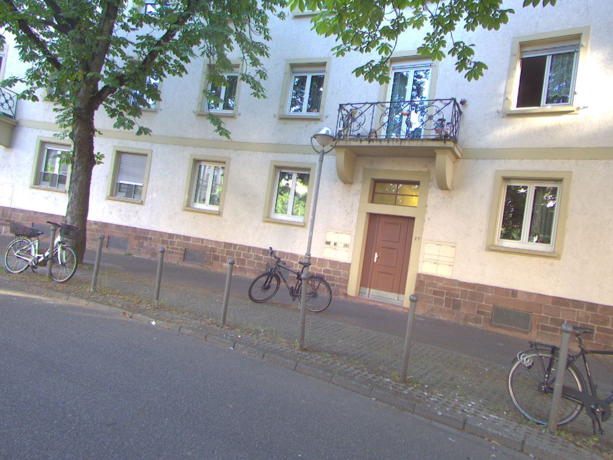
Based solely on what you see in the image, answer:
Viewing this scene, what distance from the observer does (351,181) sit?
10.6m

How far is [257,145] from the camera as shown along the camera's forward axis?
39.9ft

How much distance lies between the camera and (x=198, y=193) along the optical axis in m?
13.6

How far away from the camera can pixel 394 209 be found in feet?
32.8

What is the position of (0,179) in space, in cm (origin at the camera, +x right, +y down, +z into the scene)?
(-1090, -170, 1477)

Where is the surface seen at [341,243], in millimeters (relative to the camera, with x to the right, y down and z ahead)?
(978, 350, 10698)

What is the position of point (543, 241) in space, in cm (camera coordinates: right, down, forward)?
(529, 24, 838)

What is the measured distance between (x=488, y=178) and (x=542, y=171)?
3.62ft

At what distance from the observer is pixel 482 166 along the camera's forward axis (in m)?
8.98

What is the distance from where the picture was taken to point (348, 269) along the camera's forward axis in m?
10.5

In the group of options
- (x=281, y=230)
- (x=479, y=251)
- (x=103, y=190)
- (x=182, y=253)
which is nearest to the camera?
(x=479, y=251)

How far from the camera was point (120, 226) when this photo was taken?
13632 millimetres

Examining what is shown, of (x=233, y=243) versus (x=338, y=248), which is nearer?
(x=338, y=248)

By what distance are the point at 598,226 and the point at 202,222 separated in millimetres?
10585

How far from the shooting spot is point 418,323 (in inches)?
325

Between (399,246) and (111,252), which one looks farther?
(111,252)

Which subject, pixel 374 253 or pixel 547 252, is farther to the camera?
pixel 374 253

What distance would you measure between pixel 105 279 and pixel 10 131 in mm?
9348

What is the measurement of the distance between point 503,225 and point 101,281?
895 cm

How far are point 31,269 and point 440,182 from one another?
8.88 m

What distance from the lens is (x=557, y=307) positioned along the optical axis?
7.71m

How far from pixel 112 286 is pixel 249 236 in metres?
4.46

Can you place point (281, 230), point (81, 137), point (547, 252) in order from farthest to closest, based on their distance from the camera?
point (281, 230) → point (81, 137) → point (547, 252)
